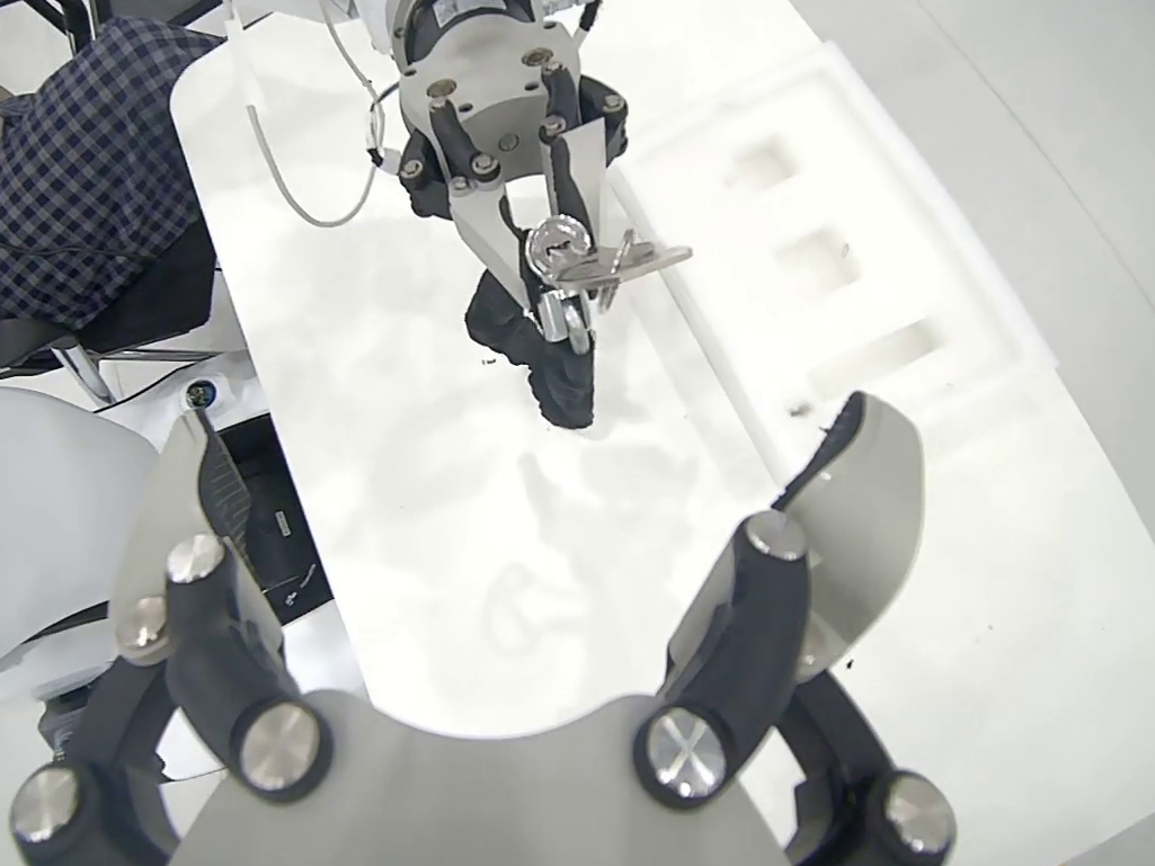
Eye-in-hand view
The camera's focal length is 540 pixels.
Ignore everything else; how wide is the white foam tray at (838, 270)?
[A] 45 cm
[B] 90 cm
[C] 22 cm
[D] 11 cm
C
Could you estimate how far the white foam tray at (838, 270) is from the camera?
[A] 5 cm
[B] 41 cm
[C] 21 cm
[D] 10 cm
B
